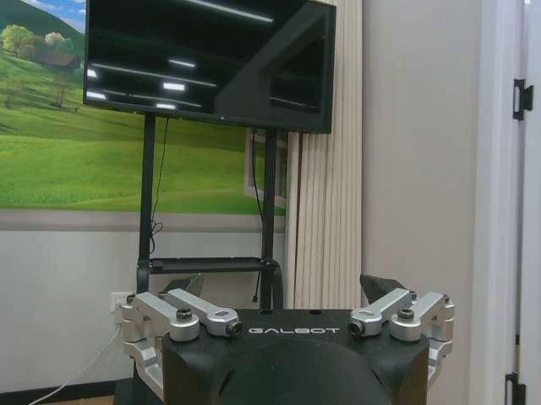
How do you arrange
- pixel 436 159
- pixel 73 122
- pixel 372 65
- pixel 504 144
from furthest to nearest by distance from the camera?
pixel 372 65 > pixel 73 122 > pixel 436 159 > pixel 504 144

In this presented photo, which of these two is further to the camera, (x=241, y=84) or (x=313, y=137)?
(x=313, y=137)

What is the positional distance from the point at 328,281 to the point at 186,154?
0.86 meters

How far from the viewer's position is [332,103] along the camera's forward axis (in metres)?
1.42

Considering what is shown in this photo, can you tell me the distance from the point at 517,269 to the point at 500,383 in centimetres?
35.7

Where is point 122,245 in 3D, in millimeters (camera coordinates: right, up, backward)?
(-607, -167, -1389)

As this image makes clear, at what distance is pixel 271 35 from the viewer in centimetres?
132.0

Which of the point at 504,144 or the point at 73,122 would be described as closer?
the point at 504,144

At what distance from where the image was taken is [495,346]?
3.326 ft

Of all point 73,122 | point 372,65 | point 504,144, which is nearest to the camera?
point 504,144

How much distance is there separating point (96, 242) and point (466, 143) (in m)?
1.44

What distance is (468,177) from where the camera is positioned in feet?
3.53

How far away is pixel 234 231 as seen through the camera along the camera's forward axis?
5.028 ft

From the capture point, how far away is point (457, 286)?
1112mm

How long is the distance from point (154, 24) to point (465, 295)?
142.9cm

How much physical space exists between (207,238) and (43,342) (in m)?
0.76

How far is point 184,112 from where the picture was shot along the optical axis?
1.23m

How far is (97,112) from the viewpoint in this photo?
1.34 m

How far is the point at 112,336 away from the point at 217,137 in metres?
0.97

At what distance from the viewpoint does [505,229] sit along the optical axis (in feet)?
3.31

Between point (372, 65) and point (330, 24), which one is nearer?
point (330, 24)

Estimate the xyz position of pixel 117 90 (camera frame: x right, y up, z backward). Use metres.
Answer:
(-0.520, 0.405, -1.144)

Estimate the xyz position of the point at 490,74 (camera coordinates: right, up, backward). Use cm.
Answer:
(68.6, 40.6, -100.4)
